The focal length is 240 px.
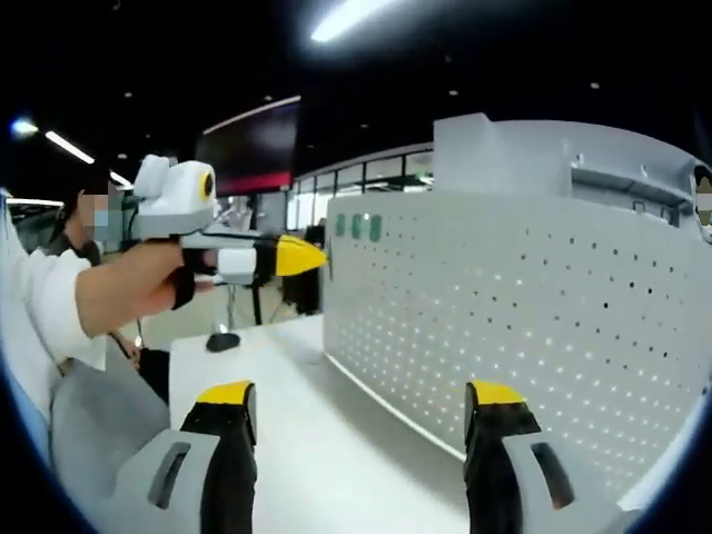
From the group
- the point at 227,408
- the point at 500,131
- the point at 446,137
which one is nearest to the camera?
the point at 227,408

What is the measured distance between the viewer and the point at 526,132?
5.883 ft

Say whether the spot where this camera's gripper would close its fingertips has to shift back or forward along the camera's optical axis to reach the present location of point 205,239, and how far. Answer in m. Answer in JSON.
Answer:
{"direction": "forward", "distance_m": 0.034}

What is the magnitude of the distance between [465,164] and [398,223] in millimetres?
2642

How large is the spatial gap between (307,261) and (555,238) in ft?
0.789

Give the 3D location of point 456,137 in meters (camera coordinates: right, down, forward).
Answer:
(1.180, -1.686, 2.359)

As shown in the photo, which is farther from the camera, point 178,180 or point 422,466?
point 422,466

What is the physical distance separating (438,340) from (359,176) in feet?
15.932

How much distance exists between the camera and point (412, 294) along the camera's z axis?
0.327m

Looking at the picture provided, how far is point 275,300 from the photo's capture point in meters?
3.159

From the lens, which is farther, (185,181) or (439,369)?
(439,369)

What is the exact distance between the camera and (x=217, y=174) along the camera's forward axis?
754mm

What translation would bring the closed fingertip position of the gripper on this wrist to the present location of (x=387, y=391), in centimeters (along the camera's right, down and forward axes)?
(3.8, 15.2, 25.7)

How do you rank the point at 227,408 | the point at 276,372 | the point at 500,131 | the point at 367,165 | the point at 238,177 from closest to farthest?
the point at 227,408, the point at 276,372, the point at 238,177, the point at 500,131, the point at 367,165

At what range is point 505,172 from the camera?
83.24 inches

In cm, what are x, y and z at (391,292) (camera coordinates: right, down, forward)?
(4.7, 2.6, 36.1)

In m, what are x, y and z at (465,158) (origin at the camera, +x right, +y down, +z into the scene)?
(1.242, -1.375, 2.342)

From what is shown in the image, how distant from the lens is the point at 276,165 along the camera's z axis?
26.53 inches

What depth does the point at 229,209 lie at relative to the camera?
4217 millimetres

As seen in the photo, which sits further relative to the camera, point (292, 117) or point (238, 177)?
point (238, 177)

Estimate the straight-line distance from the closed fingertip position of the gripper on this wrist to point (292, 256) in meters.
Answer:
0.121

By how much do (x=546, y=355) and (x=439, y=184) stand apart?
2837mm

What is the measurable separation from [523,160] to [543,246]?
2.690m

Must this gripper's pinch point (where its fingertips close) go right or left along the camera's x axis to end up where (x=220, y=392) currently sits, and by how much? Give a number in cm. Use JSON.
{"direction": "left", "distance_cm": 7.6}

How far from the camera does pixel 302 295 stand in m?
2.684

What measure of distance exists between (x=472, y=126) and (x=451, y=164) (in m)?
0.586

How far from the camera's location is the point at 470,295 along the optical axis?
0.255 metres
